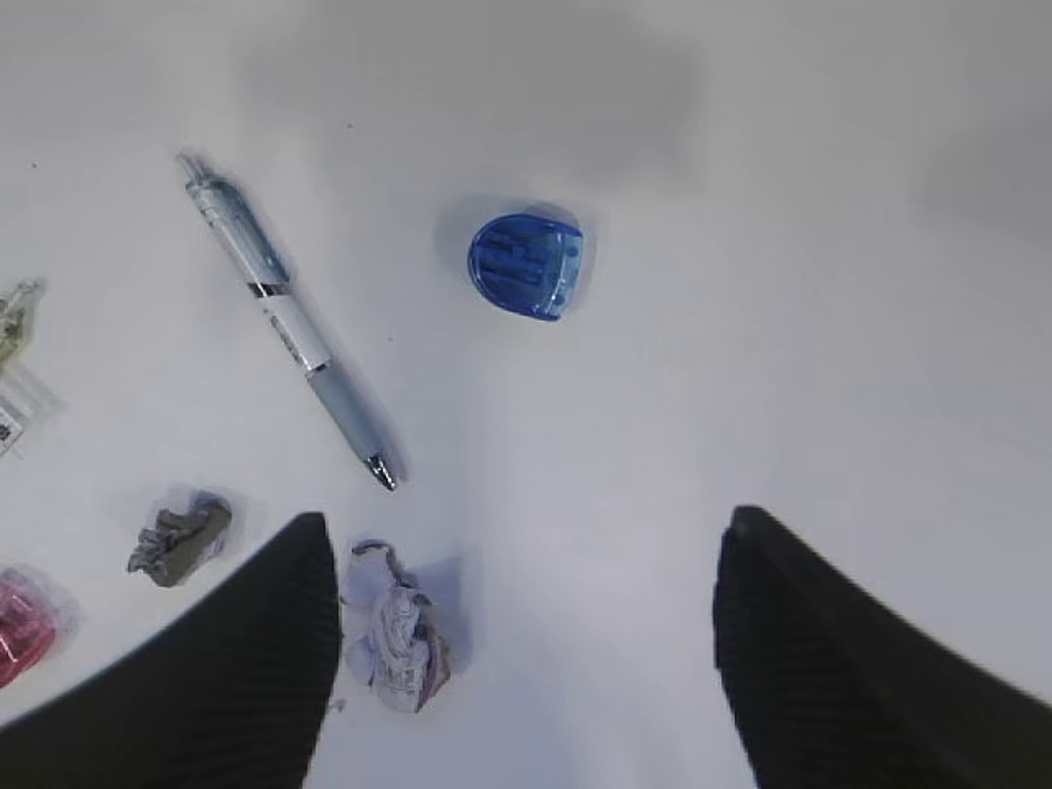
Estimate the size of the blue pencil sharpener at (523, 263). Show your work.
Physical size ≈ 4.1 cm
Endpoints: (469, 250), (577, 277)
Apparent size = sqrt((577 - 469)^2 + (277 - 250)^2) = 111 px
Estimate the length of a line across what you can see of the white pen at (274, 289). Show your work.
Physical size ≈ 14.7 cm
Endpoints: (189, 155), (396, 479)
Apparent size = sqrt((396 - 189)^2 + (479 - 155)^2) = 384 px
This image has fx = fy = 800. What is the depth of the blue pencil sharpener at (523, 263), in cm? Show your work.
Depth = focal length * physical size / apparent size = 800 * 4.1 / 111 = 29.5 cm
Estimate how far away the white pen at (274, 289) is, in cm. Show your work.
Depth = focal length * physical size / apparent size = 800 * 14.7 / 384 = 30.6 cm
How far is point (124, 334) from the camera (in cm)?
31.9
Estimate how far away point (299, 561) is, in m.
0.100
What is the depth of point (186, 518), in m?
0.309
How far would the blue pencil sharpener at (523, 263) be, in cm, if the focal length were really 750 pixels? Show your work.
Depth = focal length * physical size / apparent size = 750 * 4.1 / 111 = 27.7 cm
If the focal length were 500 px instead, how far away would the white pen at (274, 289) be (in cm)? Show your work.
Depth = focal length * physical size / apparent size = 500 * 14.7 / 384 = 19.1 cm
